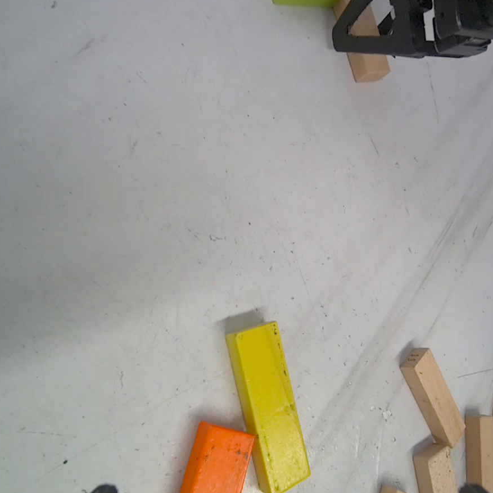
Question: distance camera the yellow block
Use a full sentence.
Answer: In this image, the depth of the yellow block is roughly 21.4 cm.

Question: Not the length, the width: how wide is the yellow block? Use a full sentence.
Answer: The yellow block is roughly 3.1 cm across.

